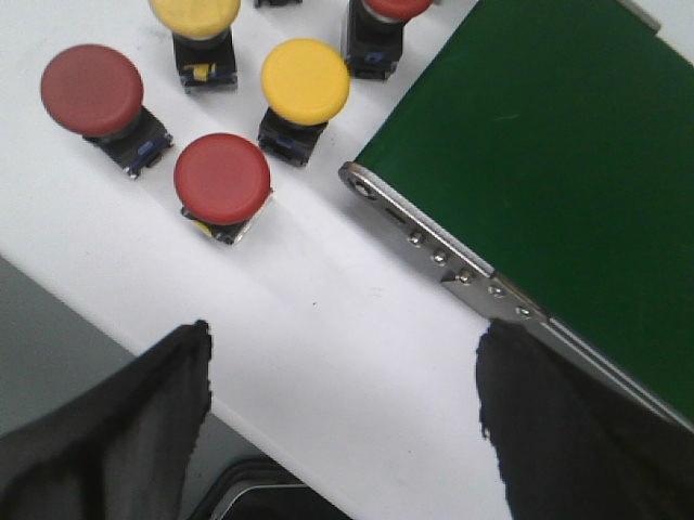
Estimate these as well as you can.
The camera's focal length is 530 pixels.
How far off is the yellow button at (305, 78) from whoever took this picture? [cm] Round it. Number only.
=> 23
Say the depth of the red button at (92, 92). [cm] Round it. Number only.
=> 21
Set the gripper width for the yellow button at (305, 78): how wide is it? [cm] Round it. Number only.
=> 4
